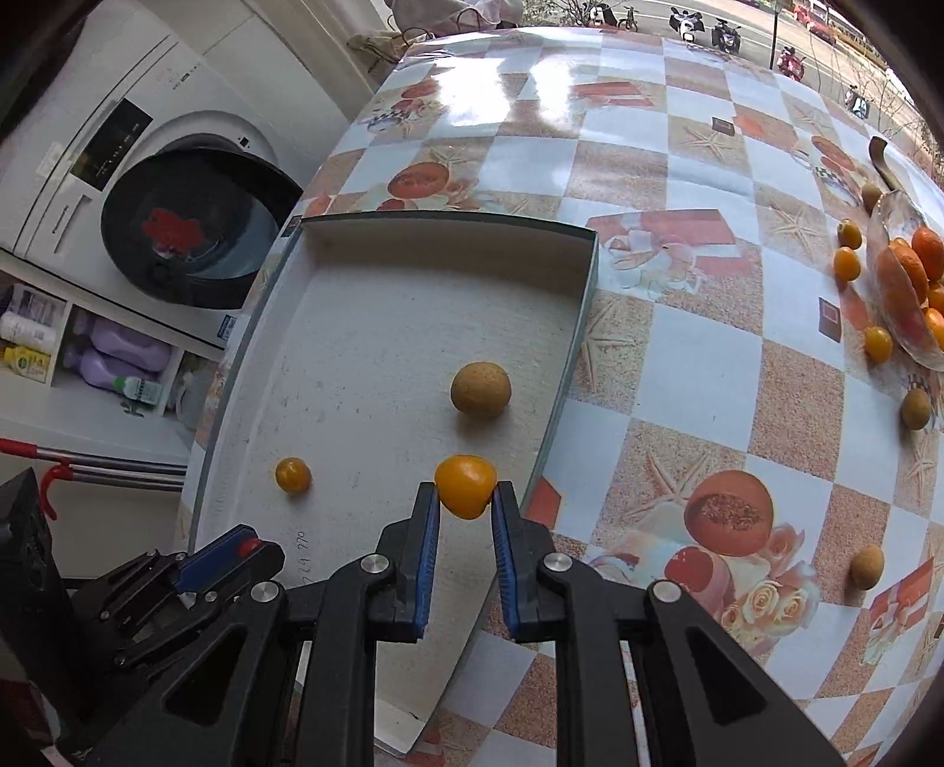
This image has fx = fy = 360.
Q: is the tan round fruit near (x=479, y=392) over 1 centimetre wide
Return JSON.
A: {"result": true}
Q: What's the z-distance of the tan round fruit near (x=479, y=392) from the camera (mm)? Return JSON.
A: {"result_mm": 161}
